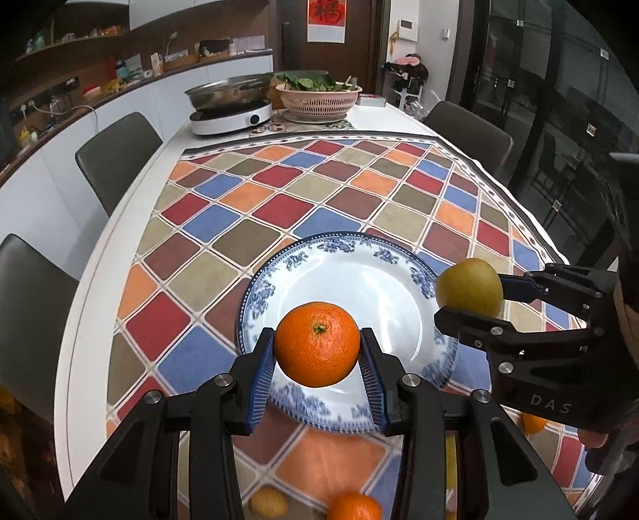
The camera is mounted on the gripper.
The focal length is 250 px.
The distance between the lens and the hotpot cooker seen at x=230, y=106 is 50.8 cm.
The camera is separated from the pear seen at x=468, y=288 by 12.6 cm.
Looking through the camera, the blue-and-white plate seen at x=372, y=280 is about 26.2 cm away.
